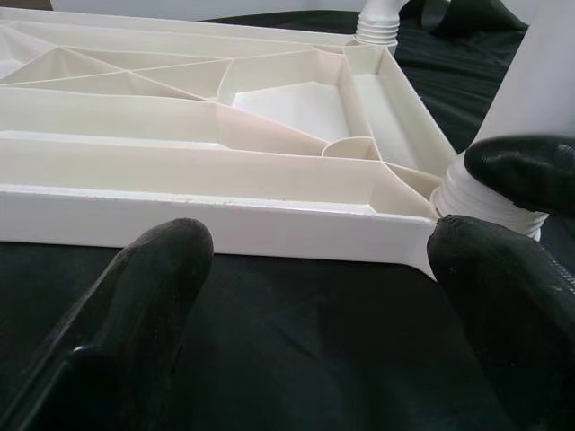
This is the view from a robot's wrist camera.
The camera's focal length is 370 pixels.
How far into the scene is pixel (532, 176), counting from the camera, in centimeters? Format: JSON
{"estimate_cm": 11}
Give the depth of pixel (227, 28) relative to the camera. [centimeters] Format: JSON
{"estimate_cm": 34}
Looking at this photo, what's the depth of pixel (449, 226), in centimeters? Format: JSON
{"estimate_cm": 10}
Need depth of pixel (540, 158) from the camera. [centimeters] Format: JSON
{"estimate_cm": 11}
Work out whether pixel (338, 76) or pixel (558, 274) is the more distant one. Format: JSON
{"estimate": "pixel (338, 76)"}
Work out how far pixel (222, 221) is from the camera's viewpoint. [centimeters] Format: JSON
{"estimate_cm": 15}
